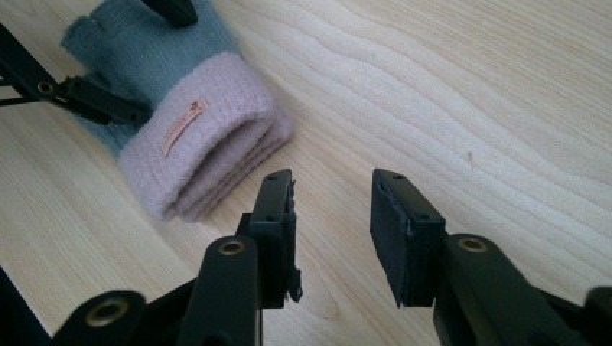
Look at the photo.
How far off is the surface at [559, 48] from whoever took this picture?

160 mm

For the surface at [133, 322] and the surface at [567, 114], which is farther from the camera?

The surface at [567, 114]

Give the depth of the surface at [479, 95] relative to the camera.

162 mm

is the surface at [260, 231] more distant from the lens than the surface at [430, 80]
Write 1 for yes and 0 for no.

0

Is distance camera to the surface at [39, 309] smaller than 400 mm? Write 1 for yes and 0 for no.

1

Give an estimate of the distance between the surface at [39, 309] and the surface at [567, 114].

301 mm

